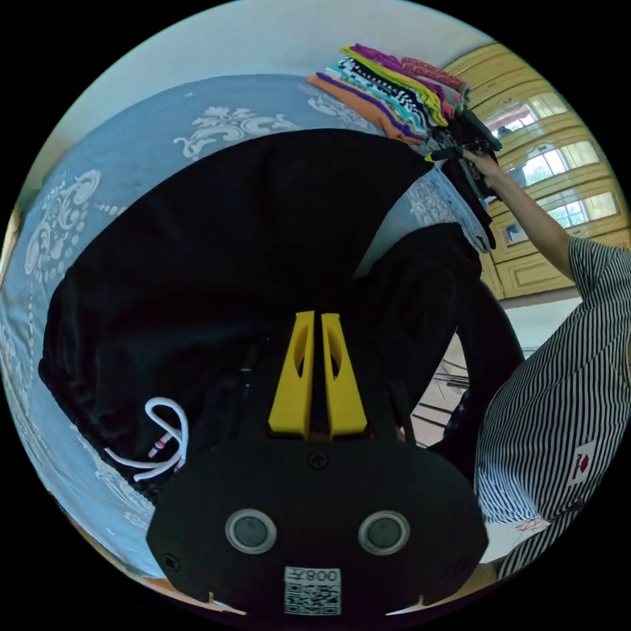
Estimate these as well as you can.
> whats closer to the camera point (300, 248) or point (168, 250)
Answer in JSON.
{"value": "point (168, 250)"}
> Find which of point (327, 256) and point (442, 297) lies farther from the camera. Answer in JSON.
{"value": "point (442, 297)"}
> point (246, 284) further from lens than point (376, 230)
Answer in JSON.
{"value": false}
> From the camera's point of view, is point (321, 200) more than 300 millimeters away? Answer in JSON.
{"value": true}
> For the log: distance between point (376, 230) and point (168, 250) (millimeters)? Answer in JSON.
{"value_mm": 560}
